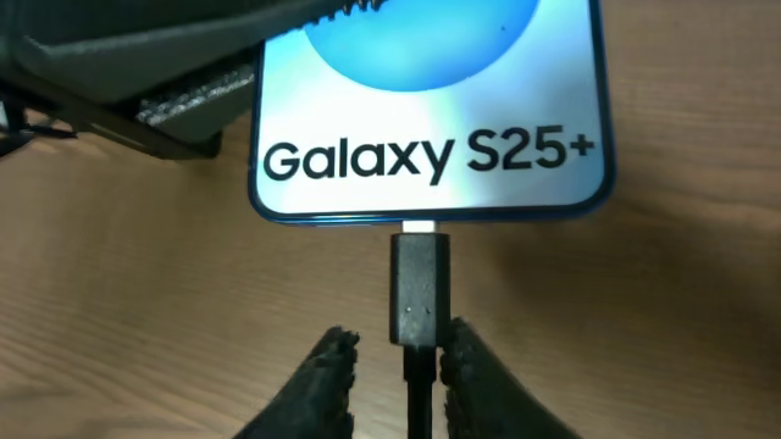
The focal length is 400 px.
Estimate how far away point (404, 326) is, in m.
0.077
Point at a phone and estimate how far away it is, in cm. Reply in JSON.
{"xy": [432, 115], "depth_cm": 7.8}
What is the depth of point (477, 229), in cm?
26.9
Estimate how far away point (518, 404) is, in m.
0.060
